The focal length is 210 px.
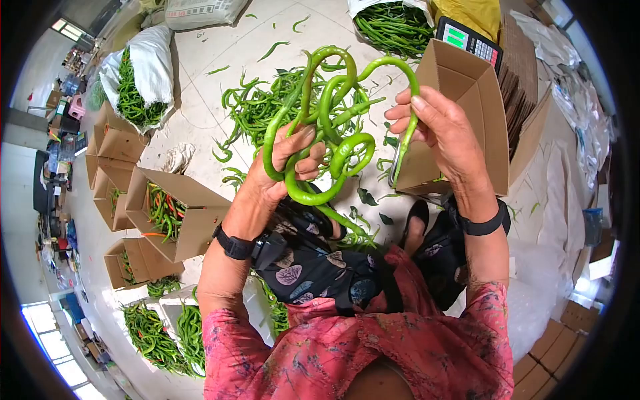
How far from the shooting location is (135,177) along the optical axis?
543 millimetres

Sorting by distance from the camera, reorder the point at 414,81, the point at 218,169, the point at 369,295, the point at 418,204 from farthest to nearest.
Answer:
1. the point at 218,169
2. the point at 418,204
3. the point at 369,295
4. the point at 414,81

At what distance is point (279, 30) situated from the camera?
856 millimetres

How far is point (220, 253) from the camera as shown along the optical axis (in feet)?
0.909

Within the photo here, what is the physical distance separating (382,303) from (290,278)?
0.629 ft

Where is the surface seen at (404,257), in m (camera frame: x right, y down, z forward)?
(0.230, 0.171, 0.458)

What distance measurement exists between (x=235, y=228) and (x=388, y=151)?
2.101 ft

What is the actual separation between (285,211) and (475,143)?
330 mm

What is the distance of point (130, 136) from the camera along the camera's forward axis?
82.4cm

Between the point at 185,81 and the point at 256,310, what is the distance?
128.8 centimetres

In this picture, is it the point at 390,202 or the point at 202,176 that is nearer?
the point at 390,202

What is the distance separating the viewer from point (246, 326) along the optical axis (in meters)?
0.252

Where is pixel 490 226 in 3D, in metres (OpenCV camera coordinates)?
(0.235, 0.050, 0.191)

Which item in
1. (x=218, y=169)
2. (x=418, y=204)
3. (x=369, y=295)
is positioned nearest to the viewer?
(x=369, y=295)

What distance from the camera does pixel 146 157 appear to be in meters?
0.948

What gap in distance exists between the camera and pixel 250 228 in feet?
0.939

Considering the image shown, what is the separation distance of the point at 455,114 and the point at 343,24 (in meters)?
0.995

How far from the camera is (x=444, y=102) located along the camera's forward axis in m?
0.183

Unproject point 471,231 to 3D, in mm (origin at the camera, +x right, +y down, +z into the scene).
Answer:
(220, 59, 217)

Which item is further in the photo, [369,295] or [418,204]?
[418,204]

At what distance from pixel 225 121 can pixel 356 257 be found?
802 mm

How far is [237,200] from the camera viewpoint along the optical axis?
275mm

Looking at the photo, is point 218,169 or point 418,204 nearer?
point 418,204
